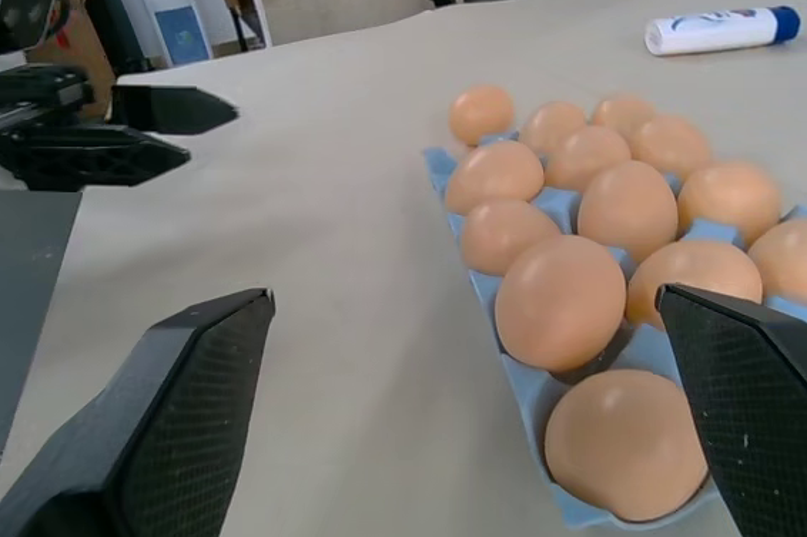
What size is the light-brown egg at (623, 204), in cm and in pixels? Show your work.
Actual size ≈ 4.1 cm
Edge pixels: (587, 187), (676, 229)
Size in the image = √((676 - 587)² + (229 - 187)²) = 98 px
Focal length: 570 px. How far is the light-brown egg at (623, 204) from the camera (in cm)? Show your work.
Depth = focal length · actual size / size in the image = 570 · 4.1 / 98 = 23.8 cm
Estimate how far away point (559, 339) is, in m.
0.18
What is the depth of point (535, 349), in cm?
17.8
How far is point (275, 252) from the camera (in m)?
0.31
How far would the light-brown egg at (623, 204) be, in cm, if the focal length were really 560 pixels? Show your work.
Depth = focal length · actual size / size in the image = 560 · 4.1 / 98 = 23.4 cm
